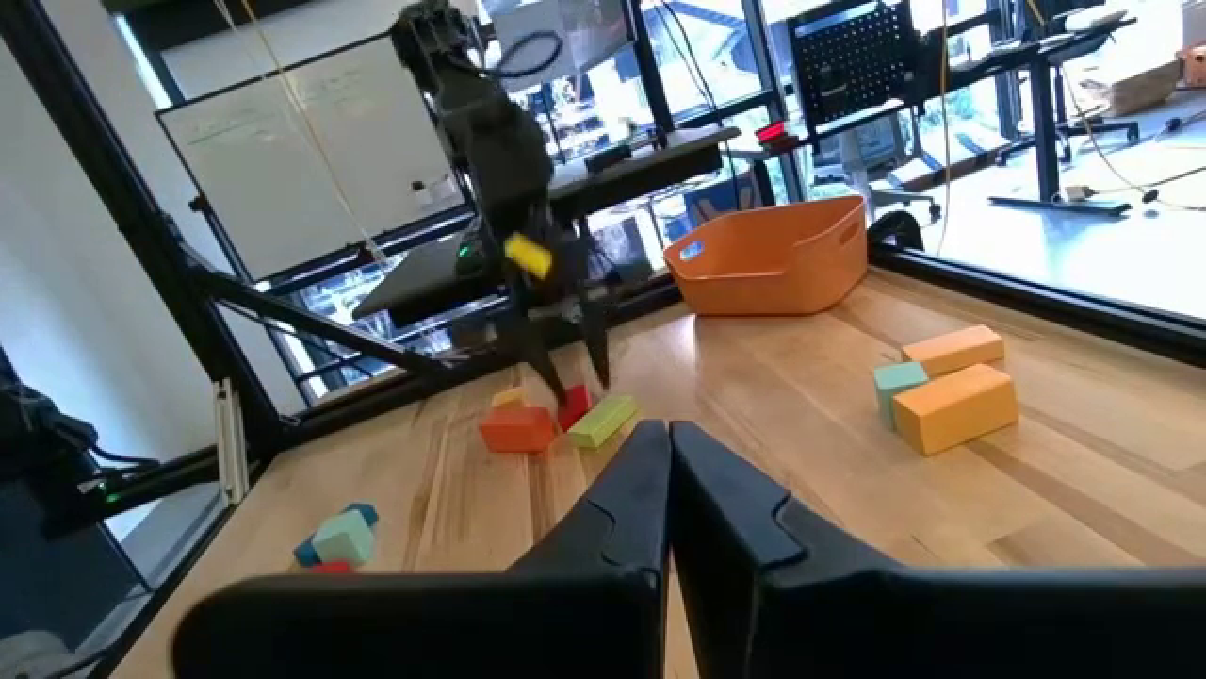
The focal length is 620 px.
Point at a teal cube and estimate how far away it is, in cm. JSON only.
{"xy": [342, 540], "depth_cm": 44.3}
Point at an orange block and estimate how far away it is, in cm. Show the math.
Pixel: (961, 406)
Edges: (944, 377), (968, 439)
Span in the image = √((968 - 944)² + (439 - 377)²) = 66 px
Actual span ≈ 3.8 cm
Distance = focal length · actual span / span in the image = 620 · 3.8 / 66 = 35.7 cm
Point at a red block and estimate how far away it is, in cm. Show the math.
Pixel: (517, 430)
Edges: (479, 429), (553, 429)
Span in the image = 553 - 479 = 74 px
Actual span ≈ 6.7 cm
Distance = focal length · actual span / span in the image = 620 · 6.7 / 74 = 56.1 cm
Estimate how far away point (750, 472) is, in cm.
8.3
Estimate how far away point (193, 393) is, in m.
3.246
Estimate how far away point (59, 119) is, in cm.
60.1
